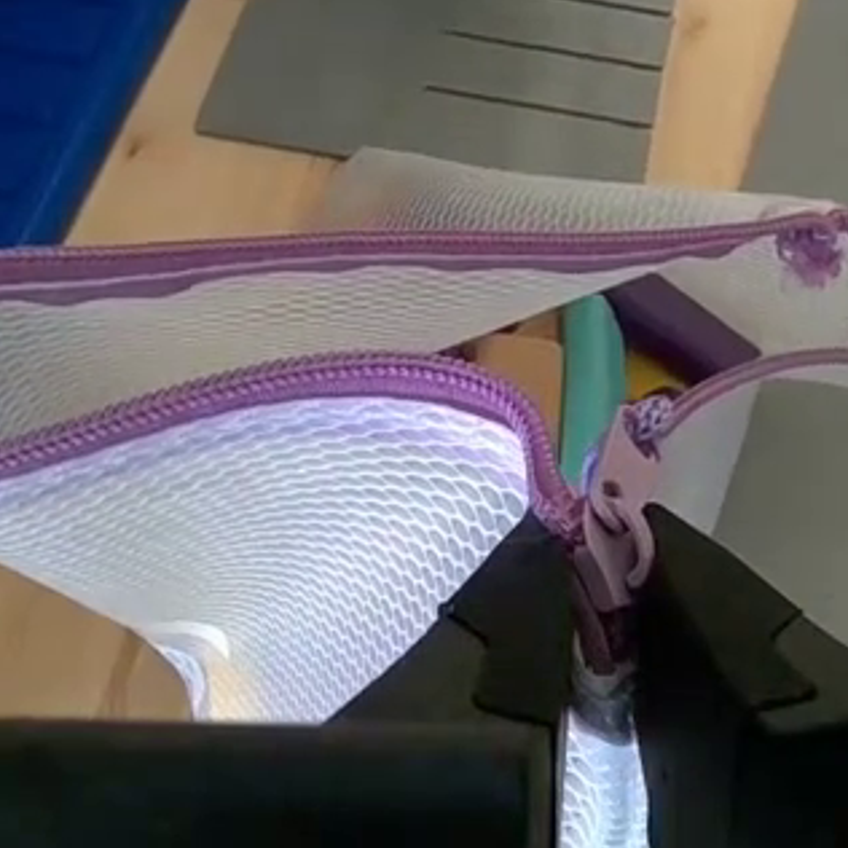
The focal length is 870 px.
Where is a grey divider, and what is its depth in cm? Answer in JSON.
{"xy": [452, 36], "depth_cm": 38.3}
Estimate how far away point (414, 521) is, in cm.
13.2
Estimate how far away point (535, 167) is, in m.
0.357
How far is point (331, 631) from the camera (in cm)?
14.8
